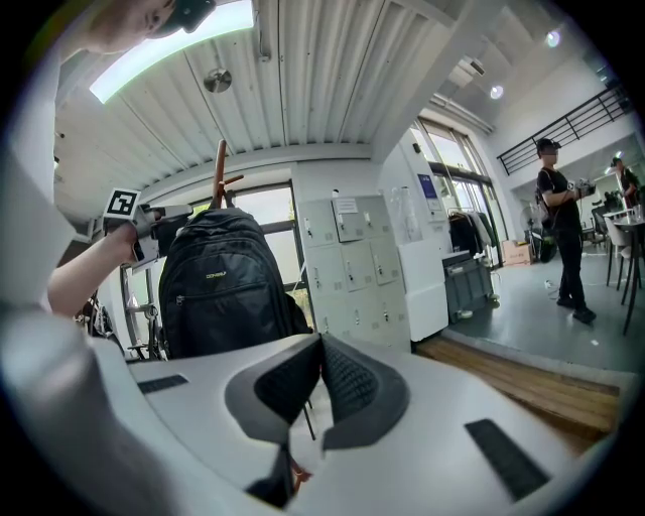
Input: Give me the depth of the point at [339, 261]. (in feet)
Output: 4.4 feet.
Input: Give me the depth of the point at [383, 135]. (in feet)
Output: 5.3 feet.
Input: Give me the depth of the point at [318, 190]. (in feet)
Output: 6.2 feet.
